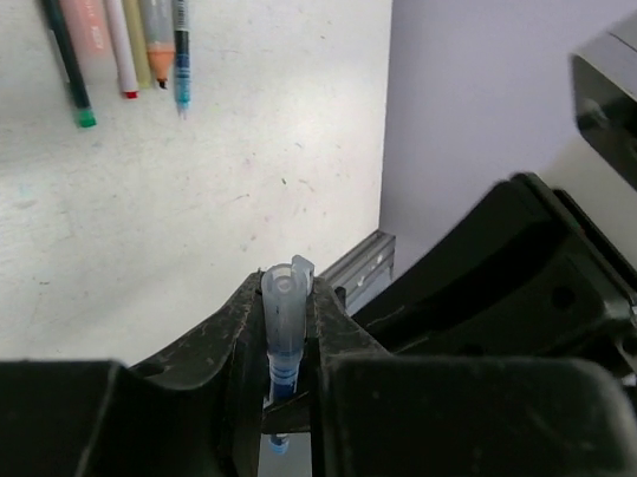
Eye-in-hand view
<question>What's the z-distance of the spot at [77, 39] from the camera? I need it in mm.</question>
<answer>It's 267 millimetres away.</answer>
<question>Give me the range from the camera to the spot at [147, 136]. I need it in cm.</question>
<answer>Around 33.9 centimetres.</answer>
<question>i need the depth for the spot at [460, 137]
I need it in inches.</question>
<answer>28.4 inches or so.</answer>
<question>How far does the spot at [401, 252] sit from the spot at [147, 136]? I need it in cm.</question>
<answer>About 60.4 centimetres, straight-line.</answer>
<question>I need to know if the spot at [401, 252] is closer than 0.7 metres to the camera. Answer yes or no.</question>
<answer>no</answer>
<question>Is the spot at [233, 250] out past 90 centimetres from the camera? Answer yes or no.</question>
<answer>no</answer>
